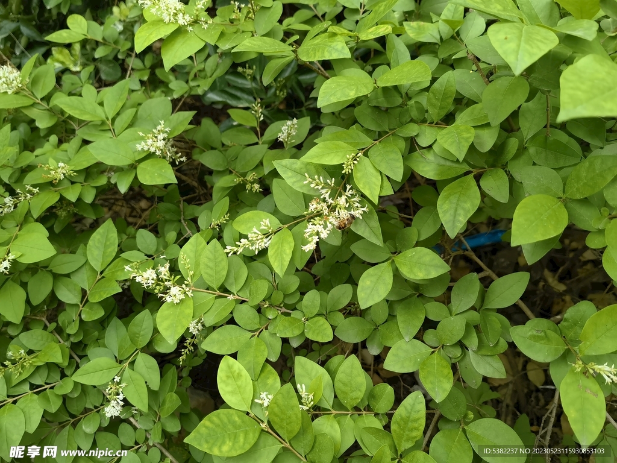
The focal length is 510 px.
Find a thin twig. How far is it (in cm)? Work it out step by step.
Location: (494, 277)
Opposite edges: (459, 235), (534, 318)
Apparent size = √((534 - 459)² + (318 - 235)²) = 112 px
True size ≈ 9.3 cm
Depth = focal length × true size / apparent size = 510 × 9.3 / 112 = 42.3 cm
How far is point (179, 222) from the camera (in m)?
0.525
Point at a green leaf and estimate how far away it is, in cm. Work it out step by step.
Location: (583, 406)
Opposite edges: (573, 368), (591, 442)
Apparent size = √((591 - 573)² + (442 - 368)²) = 76 px
True size ≈ 4.6 cm
Depth = focal length × true size / apparent size = 510 × 4.6 / 76 = 30.9 cm
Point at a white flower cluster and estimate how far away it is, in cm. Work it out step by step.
Location: (330, 210)
Opposite edges: (303, 250), (347, 184)
Apparent size = √((347 - 303)² + (250 - 184)²) = 79 px
True size ≈ 5.4 cm
Depth = focal length × true size / apparent size = 510 × 5.4 / 79 = 34.9 cm
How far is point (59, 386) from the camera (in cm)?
44.4
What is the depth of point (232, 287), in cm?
39.4
